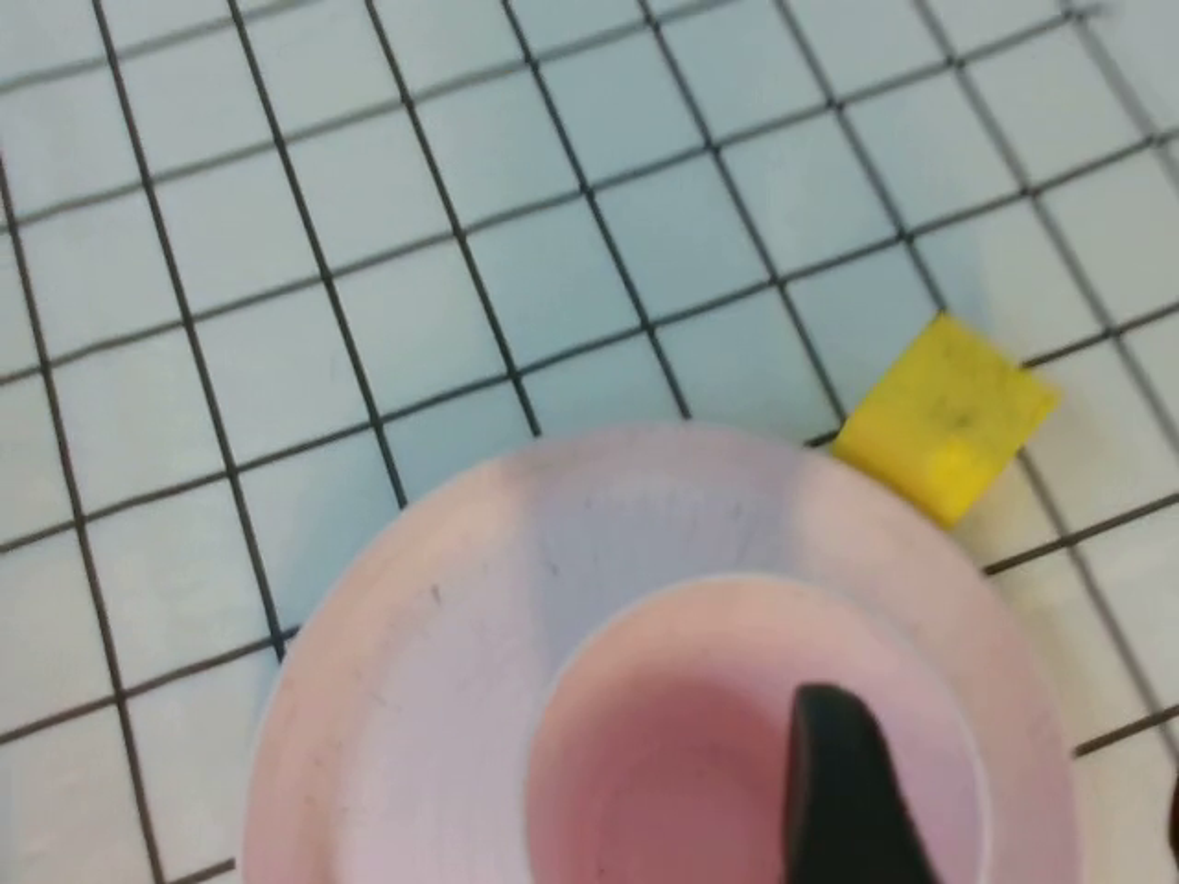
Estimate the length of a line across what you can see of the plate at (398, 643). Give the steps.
Physical size ≈ 17.8 cm
Opposite edges: (290, 653), (1032, 653)
Size in pixels = 1032 − 290 = 742 px
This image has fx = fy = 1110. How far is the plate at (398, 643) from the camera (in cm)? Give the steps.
Depth = focal length × physical size / size in pixels = 1110 × 17.8 / 742 = 26.6 cm
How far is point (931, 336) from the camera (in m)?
0.275
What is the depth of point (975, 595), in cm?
27.2
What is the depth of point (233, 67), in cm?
34.9
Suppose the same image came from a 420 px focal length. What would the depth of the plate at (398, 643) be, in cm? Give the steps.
Depth = focal length × physical size / size in pixels = 420 × 17.8 / 742 = 10.1 cm
